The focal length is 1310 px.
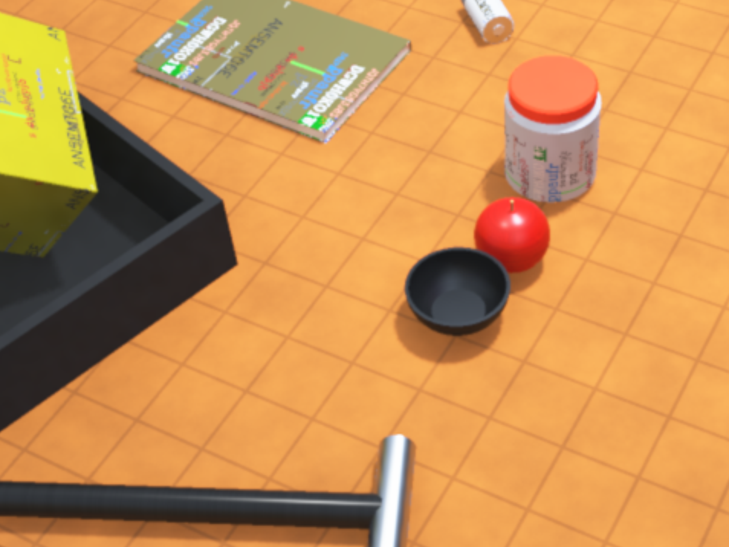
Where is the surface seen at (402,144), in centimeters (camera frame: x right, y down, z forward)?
(3.4, -11.5, 117.6)

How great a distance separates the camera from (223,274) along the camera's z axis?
3.565 ft

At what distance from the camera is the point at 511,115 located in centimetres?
106.4

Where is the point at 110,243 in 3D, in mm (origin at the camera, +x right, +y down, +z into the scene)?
(-212, -25, 1118)

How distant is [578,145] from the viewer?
1.063 metres

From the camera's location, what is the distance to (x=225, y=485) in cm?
94.8

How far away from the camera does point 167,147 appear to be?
1.198 metres

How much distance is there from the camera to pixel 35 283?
3.588 feet

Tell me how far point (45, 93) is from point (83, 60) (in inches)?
9.59

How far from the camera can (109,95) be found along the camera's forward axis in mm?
1254

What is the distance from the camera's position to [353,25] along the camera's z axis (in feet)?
4.187

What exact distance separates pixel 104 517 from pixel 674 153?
0.572 metres

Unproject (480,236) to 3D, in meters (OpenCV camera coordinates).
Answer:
(0.092, -0.030, 1.036)

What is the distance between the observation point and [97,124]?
1123 mm
